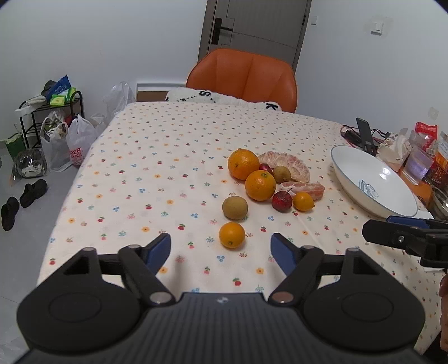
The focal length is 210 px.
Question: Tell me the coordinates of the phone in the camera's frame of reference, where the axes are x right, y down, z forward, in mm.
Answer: (418, -158, 494)

